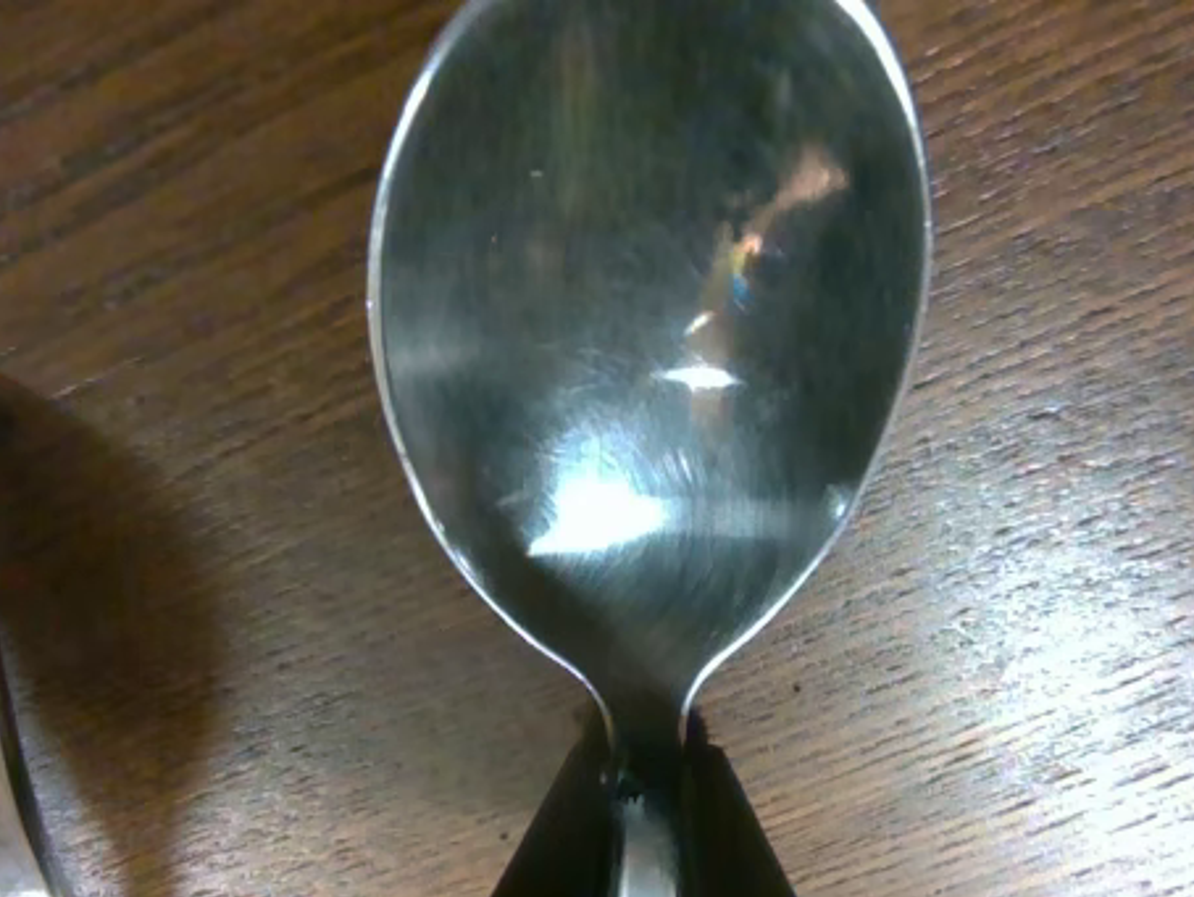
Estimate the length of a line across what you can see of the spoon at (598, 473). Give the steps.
Physical size ~ 4.3 cm
Opposite edges: (406, 473), (866, 473)
Size in the image = 866 - 406 = 460 px
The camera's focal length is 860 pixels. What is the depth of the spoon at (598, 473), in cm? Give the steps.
Distance = focal length * physical size / size in the image = 860 * 4.3 / 460 = 8.0 cm
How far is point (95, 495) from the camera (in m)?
0.081
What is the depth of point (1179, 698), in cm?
9.6
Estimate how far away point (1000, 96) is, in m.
0.070
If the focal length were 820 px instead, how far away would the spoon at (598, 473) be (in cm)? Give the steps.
Distance = focal length * physical size / size in the image = 820 * 4.3 / 460 = 7.7 cm
